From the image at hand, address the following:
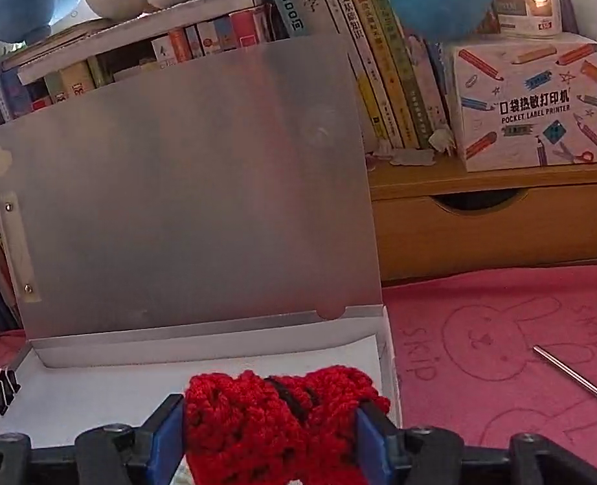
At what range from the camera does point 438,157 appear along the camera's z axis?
384 millimetres

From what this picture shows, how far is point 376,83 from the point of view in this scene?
378mm

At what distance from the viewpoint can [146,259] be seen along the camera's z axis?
36.0 cm

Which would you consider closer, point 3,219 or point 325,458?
point 325,458

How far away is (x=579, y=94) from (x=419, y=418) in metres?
0.258

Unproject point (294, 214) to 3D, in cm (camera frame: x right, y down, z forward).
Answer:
(-0.3, -1.9, 33.3)

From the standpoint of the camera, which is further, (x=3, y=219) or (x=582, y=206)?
(x=3, y=219)

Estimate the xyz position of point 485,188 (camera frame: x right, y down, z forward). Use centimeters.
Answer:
(14.0, -4.3, 34.1)

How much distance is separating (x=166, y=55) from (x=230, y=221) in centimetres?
13.8

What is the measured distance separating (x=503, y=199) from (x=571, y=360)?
0.440ft

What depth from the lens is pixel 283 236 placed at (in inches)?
13.28

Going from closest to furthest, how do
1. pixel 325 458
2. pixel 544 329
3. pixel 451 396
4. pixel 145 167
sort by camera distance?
pixel 325 458, pixel 451 396, pixel 544 329, pixel 145 167

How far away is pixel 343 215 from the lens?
32.5 cm

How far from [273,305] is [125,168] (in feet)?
0.497

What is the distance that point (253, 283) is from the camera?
13.73 inches

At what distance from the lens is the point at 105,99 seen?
13.17 inches

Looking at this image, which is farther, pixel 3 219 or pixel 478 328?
pixel 3 219

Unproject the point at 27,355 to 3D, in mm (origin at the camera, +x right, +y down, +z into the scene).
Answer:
(-229, 92, 355)

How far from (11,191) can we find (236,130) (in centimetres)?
20.6

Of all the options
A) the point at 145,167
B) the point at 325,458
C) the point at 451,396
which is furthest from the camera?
the point at 145,167

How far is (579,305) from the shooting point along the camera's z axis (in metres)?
0.323

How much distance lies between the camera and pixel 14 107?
35.1 cm

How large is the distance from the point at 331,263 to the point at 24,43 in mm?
341
